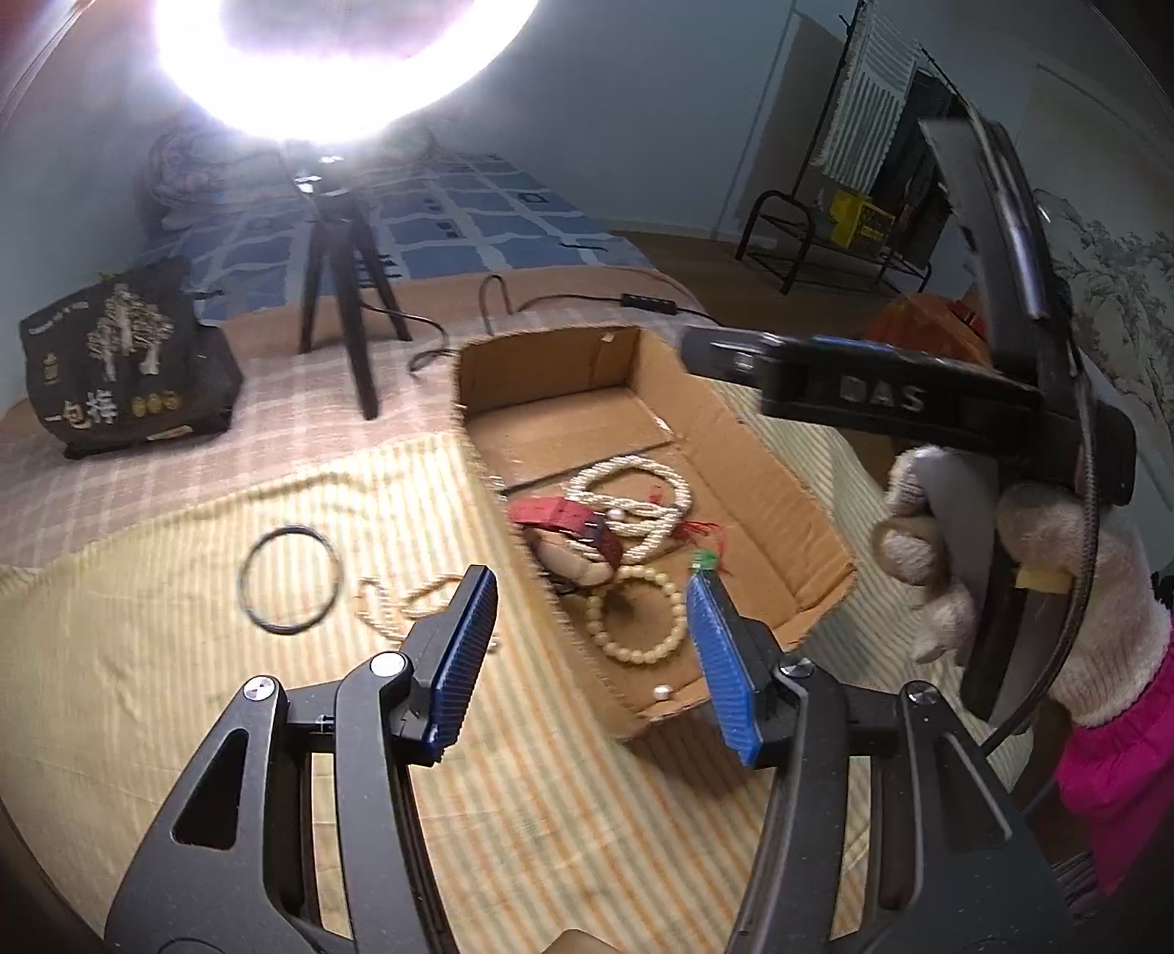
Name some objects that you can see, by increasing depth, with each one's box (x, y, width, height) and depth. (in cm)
- red strap watch: [508, 497, 116, 72]; 22.3 cm
- white pearl necklace: [354, 573, 146, 79]; 22.5 cm
- white pearl necklace: [586, 566, 102, 99]; 23.1 cm
- black tripod: [299, 189, 113, 231]; 26.0 cm
- white pearl necklace: [565, 455, 127, 109]; 30.1 cm
- cardboard box: [456, 327, 398, 411]; 35.6 cm

